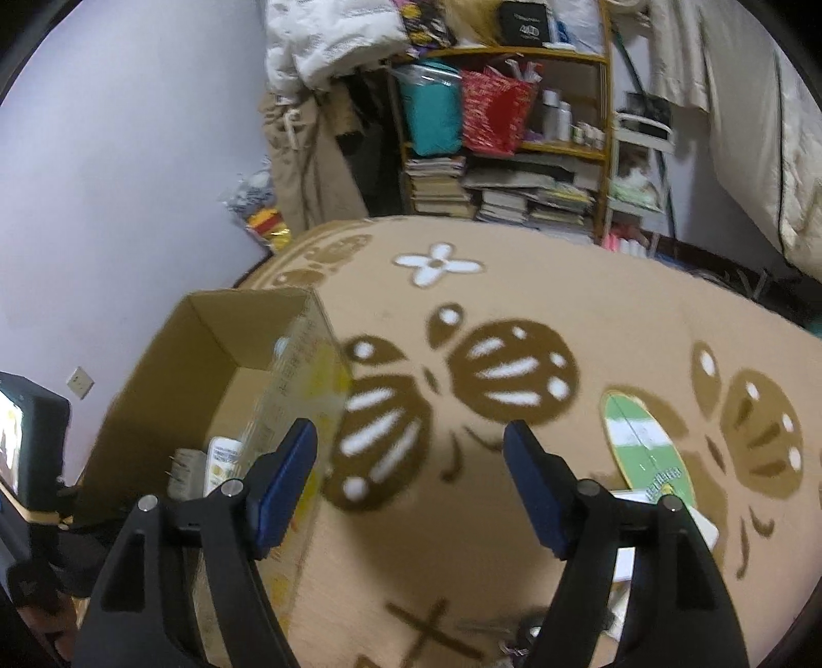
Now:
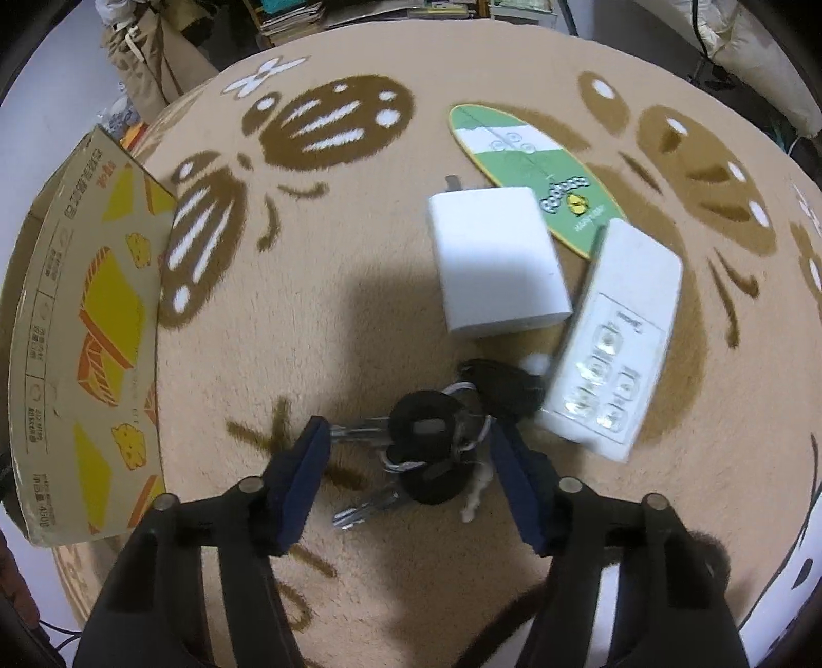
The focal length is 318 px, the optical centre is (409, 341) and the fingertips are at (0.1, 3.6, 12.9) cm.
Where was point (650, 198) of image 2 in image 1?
[715, 476]
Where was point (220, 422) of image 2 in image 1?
[378, 599]
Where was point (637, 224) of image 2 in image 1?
[700, 504]
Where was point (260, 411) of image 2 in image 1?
[420, 603]
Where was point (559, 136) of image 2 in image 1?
[669, 426]
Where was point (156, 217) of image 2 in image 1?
[338, 397]
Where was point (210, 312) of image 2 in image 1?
[385, 516]
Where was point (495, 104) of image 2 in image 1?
[634, 389]
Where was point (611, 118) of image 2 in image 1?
[707, 399]
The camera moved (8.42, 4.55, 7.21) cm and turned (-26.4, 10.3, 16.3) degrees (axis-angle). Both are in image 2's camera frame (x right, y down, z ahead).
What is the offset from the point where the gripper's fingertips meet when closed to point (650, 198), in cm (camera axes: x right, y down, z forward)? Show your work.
In image 1: (715, 476)
Lens distortion: too large to triangulate
Estimated depth ≈ 13.8 cm
Right of the camera ≈ 14.8 cm
Down from the camera ≈ -8.8 cm
From the fingertips = (right, down, depth) - fingertips = (14.8, -8.8, 13.8) - (0.1, 3.6, 12.9) = (14.7, -12.4, 0.9) cm
Between the fingers? no
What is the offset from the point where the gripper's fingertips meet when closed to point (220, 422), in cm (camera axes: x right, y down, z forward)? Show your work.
In image 1: (378, 599)
Lens distortion: too large to triangulate
Estimated depth ≈ 14.5 cm
Right of the camera ≈ -10.2 cm
Down from the camera ≈ 4.3 cm
From the fingertips = (right, down, depth) - fingertips = (-10.2, 4.3, 14.5) - (0.1, 3.6, 12.9) = (-10.3, 0.7, 1.6) cm
Between the fingers? no
